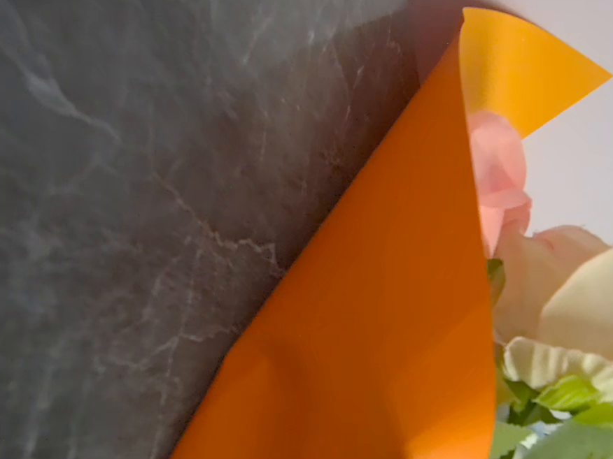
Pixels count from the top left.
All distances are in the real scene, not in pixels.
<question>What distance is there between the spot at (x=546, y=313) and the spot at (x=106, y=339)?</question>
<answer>Approx. 126 mm.</answer>
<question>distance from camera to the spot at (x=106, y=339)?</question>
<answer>Approx. 72 mm.</answer>
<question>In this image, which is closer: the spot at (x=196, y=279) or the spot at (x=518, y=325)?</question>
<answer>The spot at (x=196, y=279).</answer>
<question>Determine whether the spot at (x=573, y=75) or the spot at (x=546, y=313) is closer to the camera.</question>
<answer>The spot at (x=546, y=313).</answer>
